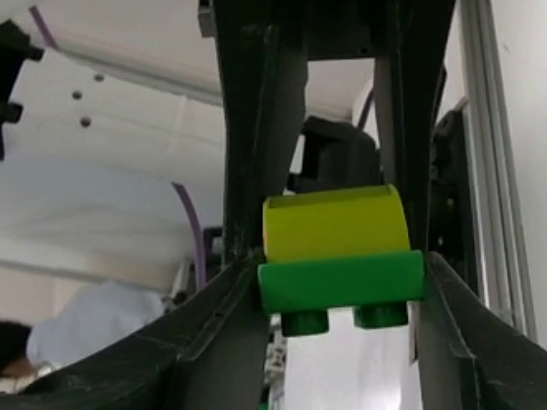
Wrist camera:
**Please determine whether point (527, 362) is closer to the camera than point (121, 318). (yes/no)**
yes

**Tell me: point (209, 397) or point (352, 352), which is nearer the camera?**
point (209, 397)

**How far off is point (169, 367) from whoever took this picture (centimetres)? Number only.**
8.4

**Can you tell me which is farther away, point (240, 133) or point (86, 369)?**
point (240, 133)

